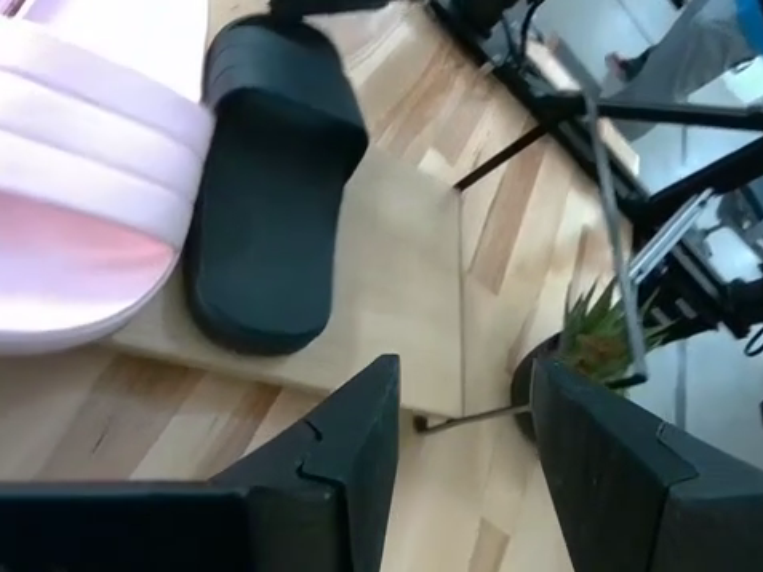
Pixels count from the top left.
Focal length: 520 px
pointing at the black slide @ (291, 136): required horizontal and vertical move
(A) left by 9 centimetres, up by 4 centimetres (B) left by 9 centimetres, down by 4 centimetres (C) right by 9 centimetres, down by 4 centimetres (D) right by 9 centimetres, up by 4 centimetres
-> (A)
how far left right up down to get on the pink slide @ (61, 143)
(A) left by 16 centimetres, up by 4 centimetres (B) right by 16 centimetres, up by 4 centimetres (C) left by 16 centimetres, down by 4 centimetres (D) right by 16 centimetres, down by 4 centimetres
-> (A)
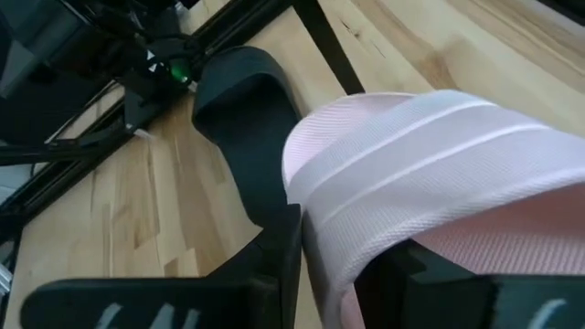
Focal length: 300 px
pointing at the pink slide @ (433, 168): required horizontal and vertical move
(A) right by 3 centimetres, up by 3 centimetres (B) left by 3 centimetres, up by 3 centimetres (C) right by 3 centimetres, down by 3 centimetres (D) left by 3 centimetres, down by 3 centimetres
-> (A)
